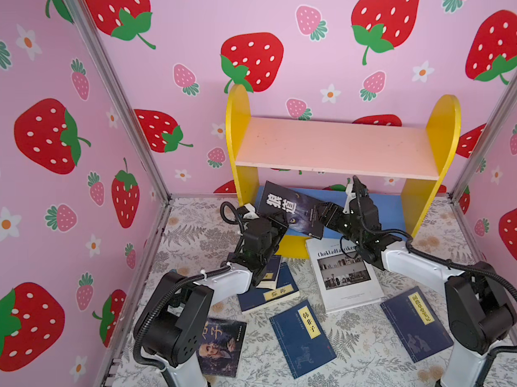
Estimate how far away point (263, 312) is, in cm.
92.9
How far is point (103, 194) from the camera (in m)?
0.88
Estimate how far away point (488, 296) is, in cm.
54.1
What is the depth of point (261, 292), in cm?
95.7
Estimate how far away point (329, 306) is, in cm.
89.9
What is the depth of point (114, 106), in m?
0.94
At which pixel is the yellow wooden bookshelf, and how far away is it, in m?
(254, 144), 0.793 m
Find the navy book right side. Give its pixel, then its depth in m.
(410, 314), 0.906 m
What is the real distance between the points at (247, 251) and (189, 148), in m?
0.57
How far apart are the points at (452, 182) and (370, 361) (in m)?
0.82
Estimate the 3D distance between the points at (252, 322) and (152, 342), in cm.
44.7
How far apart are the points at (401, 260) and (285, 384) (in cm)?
45.5
